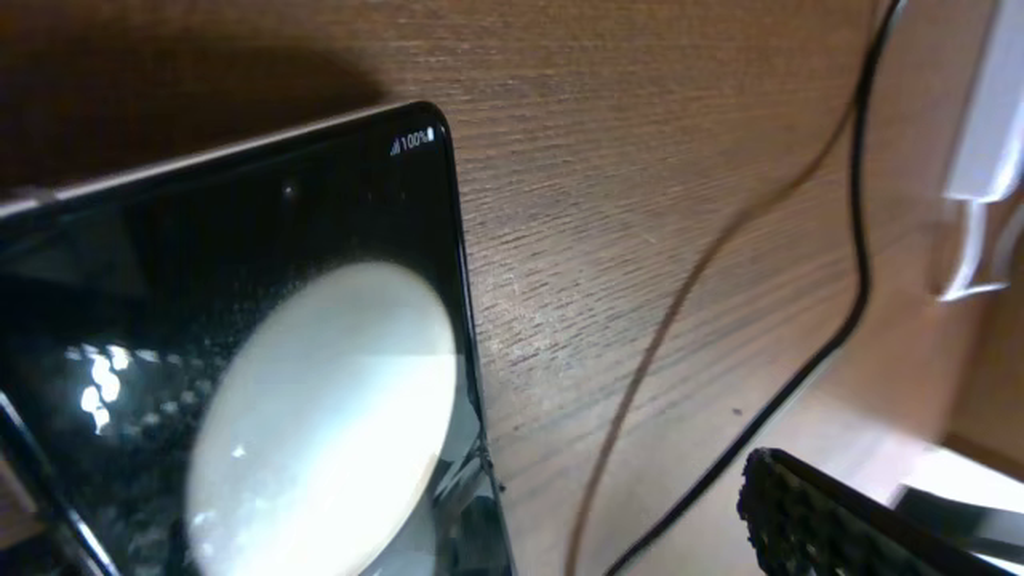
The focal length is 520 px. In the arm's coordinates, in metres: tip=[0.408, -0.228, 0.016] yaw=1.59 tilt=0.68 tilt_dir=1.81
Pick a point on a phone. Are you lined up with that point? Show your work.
Phone: at (157, 255)
Going straight down, the gripper lands at: (453, 426)
Offset right in the image ≈ -0.045 m
Offset up in the image ≈ 0.046 m
Image right, in the arm's axes = (cos(yaw), sin(yaw)) = (cos(1.59), sin(1.59)) = (-0.019, 1.000)
Image up, in the arm's axes = (-sin(yaw), cos(yaw)) = (-1.000, -0.019)
Move = offset right * image right + offset up * image up = -0.045 * (-0.019, 1.000) + 0.046 * (-1.000, -0.019) = (-0.045, -0.046) m
Goal = tip + move = (0.408, -0.228) + (-0.045, -0.046) = (0.363, -0.274) m
Distance to move = sqrt((-0.045)^2 + (-0.046)^2) = 0.064 m
Lined up (within 0.02 m)? 0.064 >= 0.02, so no
